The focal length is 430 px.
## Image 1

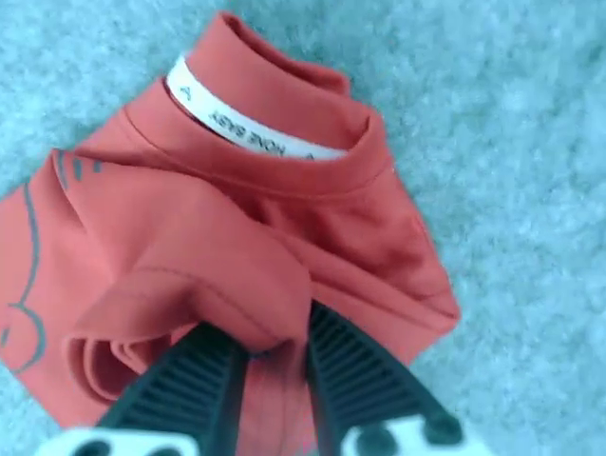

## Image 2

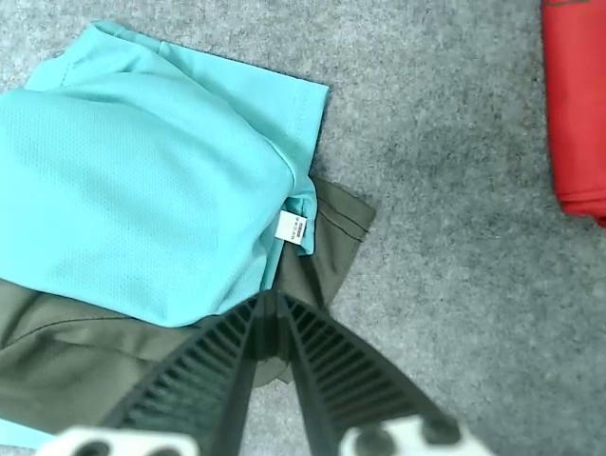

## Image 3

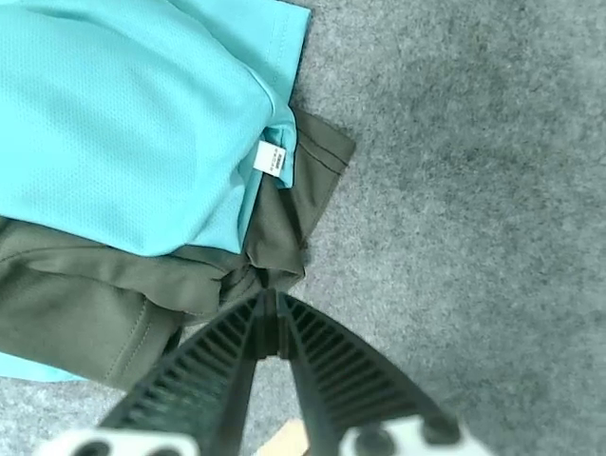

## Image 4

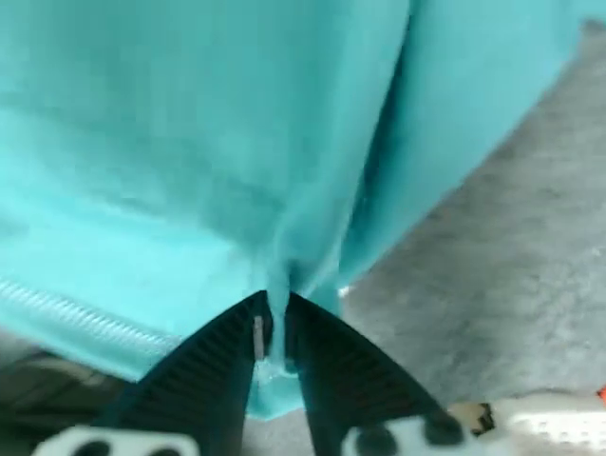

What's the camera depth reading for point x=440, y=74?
Depth: 12.9 centimetres.
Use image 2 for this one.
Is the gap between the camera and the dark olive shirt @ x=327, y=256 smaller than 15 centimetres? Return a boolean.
false
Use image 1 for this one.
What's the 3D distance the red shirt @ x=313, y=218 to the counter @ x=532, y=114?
Looks like 8.8 centimetres.
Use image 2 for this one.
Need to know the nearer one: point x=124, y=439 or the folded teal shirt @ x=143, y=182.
It's point x=124, y=439.
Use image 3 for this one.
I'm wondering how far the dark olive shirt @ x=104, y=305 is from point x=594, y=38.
roughly 25.7 centimetres
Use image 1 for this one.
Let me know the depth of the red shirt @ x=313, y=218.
Roughly 13.5 centimetres.
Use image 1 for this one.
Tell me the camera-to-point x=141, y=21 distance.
Somewhere near 15.4 centimetres.
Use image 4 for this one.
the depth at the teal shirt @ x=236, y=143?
The teal shirt @ x=236, y=143 sits about 14.3 centimetres away.
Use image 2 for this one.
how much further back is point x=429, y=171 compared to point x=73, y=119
Point x=429, y=171 sits 3.9 centimetres further back.
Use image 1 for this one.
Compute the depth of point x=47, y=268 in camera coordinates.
Somewhere near 14.0 centimetres.
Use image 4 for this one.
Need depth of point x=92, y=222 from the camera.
Estimated at 14.8 centimetres.
